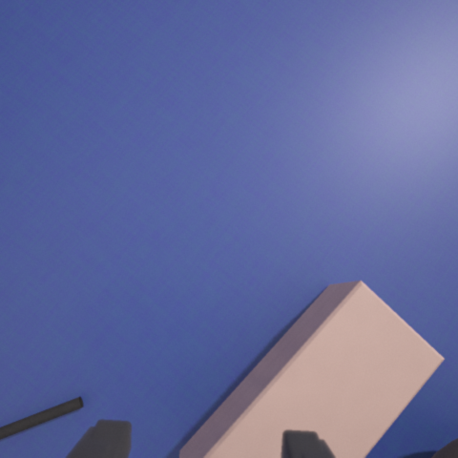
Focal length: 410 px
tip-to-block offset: right 3.2 cm, up 0.1 cm, forward 2.6 cm
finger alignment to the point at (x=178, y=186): left 1.2 cm, up 5.4 cm
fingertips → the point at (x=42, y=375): 7.5 cm
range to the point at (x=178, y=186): 15.3 cm
